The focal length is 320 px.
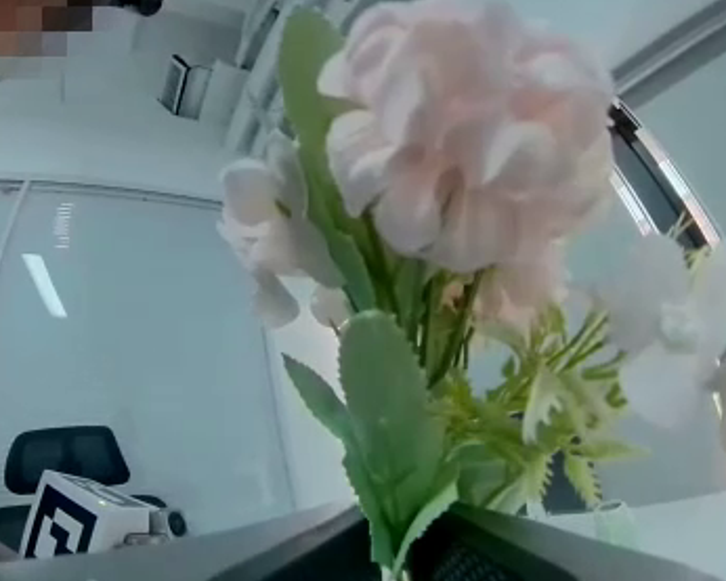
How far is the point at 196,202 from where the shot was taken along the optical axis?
1.529 meters

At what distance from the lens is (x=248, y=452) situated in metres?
1.078

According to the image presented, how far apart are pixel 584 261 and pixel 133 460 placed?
4.863ft

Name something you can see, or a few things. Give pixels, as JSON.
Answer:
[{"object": "flowers", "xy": [468, 164]}]

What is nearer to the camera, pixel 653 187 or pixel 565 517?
pixel 565 517

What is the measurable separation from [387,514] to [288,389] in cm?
127.5

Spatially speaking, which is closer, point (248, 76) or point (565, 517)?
point (565, 517)

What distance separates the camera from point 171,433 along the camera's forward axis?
0.991 m

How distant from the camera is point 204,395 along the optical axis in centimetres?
111.6

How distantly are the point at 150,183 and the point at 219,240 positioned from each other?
459 millimetres

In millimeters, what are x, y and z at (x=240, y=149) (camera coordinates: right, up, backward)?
(-714, 817, -1799)

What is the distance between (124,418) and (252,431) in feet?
1.521

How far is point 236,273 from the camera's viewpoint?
144.5 cm

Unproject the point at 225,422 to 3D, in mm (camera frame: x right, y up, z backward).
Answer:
(-528, -474, -1099)

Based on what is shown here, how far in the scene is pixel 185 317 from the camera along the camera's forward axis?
4.054ft

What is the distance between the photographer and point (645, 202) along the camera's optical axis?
1.970 ft

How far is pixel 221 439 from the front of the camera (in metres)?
1.060

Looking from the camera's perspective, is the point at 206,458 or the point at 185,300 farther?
the point at 185,300
